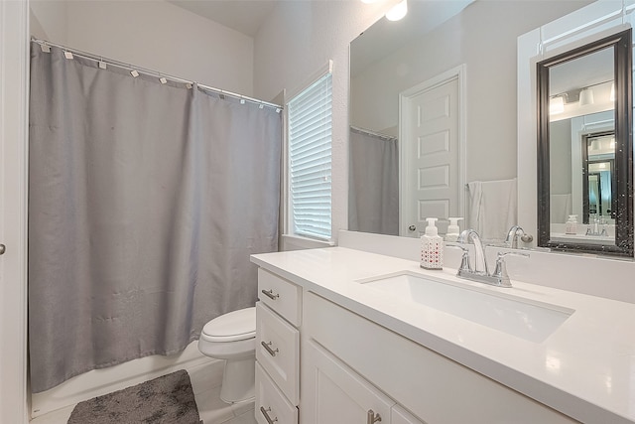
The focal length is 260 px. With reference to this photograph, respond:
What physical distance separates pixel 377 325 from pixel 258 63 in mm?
2645

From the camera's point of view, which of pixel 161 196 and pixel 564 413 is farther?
pixel 161 196

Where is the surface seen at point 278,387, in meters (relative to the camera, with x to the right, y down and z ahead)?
(-0.14, 0.64, 0.95)

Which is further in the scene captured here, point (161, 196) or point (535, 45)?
point (161, 196)

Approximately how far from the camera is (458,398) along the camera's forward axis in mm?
427

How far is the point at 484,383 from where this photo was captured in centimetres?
40

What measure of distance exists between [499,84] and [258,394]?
1.48 meters

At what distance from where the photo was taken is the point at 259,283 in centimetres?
110

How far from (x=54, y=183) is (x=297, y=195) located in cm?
133

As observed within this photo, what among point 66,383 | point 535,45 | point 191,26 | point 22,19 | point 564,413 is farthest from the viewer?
point 191,26

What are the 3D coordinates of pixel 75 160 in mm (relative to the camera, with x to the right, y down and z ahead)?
(-1245, -266, 1343)

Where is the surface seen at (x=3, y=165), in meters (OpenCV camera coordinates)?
(-1.32, -0.20, 1.10)

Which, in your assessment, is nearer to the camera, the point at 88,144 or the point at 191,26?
the point at 88,144

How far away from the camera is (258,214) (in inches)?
76.6

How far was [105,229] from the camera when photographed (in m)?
1.43

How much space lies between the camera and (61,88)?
1293mm

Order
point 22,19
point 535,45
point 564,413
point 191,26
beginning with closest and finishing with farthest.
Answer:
point 564,413 → point 535,45 → point 22,19 → point 191,26

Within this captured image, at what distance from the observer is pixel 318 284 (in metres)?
0.74

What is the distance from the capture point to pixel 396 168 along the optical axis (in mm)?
1212

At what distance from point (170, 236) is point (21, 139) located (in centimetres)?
78

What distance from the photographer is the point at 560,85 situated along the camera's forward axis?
742 millimetres

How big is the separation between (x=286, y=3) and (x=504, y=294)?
2.35 meters

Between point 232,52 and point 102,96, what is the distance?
57.0 inches
